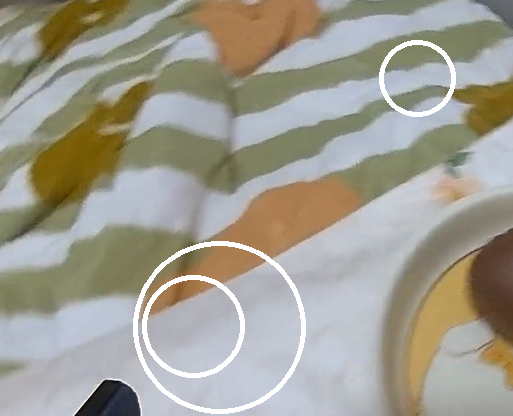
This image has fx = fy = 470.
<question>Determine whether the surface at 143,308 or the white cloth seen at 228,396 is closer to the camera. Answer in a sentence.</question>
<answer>Looking at the surface at 143,308 and the white cloth seen at 228,396, what sits nearer the lens is the white cloth seen at 228,396.</answer>
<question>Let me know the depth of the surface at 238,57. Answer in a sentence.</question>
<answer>The surface at 238,57 appears at a camera distance of 695 mm.</answer>
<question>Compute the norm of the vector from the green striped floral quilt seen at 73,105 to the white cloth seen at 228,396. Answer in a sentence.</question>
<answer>The distance from the green striped floral quilt seen at 73,105 to the white cloth seen at 228,396 is 614 mm.</answer>
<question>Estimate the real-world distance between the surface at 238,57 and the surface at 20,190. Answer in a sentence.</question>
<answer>The estimated distance from the surface at 20,190 to the surface at 238,57 is 368 mm.</answer>
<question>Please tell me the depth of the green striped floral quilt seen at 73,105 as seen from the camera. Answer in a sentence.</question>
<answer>From the lens, the green striped floral quilt seen at 73,105 is about 708 mm away.</answer>
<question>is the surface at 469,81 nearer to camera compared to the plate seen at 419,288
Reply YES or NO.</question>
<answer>NO</answer>
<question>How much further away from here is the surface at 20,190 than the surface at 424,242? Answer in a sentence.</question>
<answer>The surface at 20,190 is more remote from the camera than the surface at 424,242 by 367 mm.</answer>
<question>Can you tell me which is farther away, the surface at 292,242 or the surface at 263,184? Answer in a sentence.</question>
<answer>Measured from the camera, the farther of the surface at 292,242 and the surface at 263,184 is the surface at 263,184.</answer>
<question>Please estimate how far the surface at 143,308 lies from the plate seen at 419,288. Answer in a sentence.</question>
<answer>In the real scene, the surface at 143,308 and the plate seen at 419,288 are separated by 277 mm, point to point.</answer>
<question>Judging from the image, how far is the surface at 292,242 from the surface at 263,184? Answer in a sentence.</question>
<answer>The direct distance between the surface at 292,242 and the surface at 263,184 works out to 120 mm.</answer>
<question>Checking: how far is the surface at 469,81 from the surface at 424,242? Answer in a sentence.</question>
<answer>A straight line from the surface at 469,81 to the surface at 424,242 would be 477 mm long.</answer>
